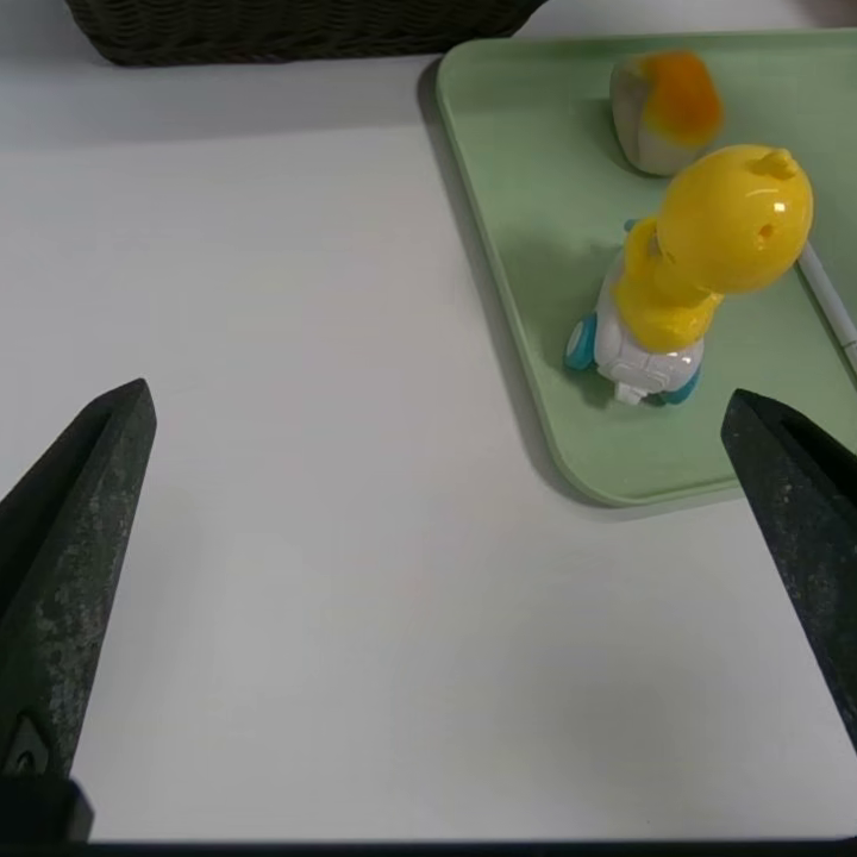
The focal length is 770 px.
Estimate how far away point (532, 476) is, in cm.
33.6
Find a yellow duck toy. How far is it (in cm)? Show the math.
Location: (708, 251)
Opposite edges: (607, 377), (787, 151)
Apparent size = √((787 − 607)² + (377 − 151)²) = 289 px
Physical size ≈ 11.0 cm
Distance from the camera = focal length × physical size ÷ apparent size = 770 × 11.0 ÷ 289 = 29.3 cm
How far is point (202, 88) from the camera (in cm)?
39.1
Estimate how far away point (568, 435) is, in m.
0.343
